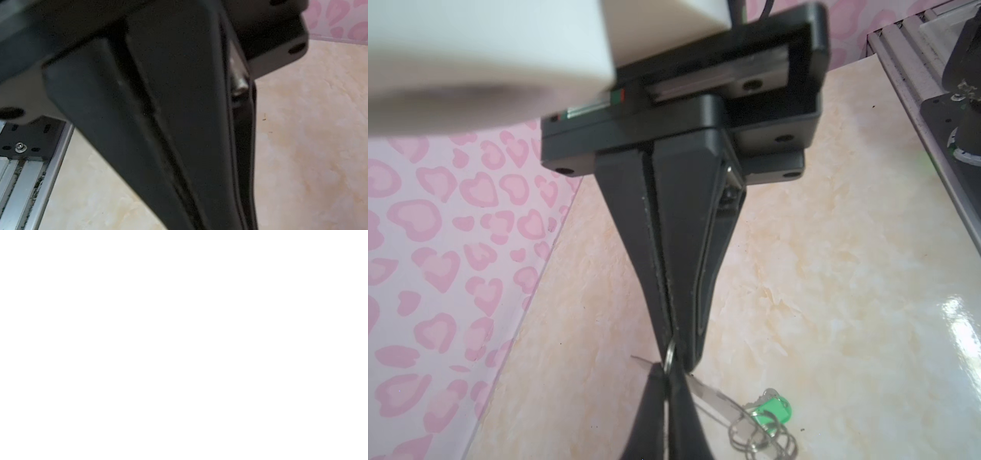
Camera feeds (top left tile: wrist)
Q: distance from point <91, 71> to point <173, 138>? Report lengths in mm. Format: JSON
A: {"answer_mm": 24}
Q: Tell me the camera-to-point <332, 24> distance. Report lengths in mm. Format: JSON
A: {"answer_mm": 700}
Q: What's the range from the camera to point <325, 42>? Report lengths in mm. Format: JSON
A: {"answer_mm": 626}
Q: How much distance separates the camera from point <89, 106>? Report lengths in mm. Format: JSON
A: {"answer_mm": 79}
